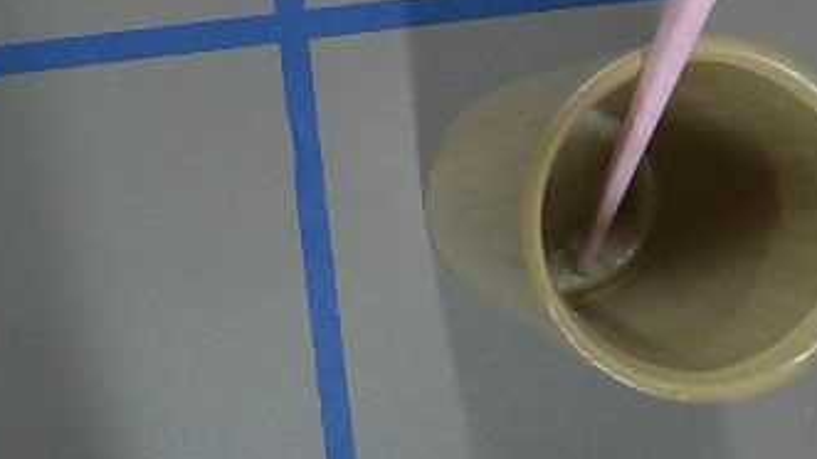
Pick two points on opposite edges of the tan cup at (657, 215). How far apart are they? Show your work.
True size ≈ 7.8 cm
Opposite edges: (576, 351), (757, 50)
Size in pixels = sqrt((757 - 576)^2 + (351 - 50)^2) = 351 px
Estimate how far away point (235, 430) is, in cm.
38.1
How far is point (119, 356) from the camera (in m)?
0.381
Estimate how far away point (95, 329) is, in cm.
38.0
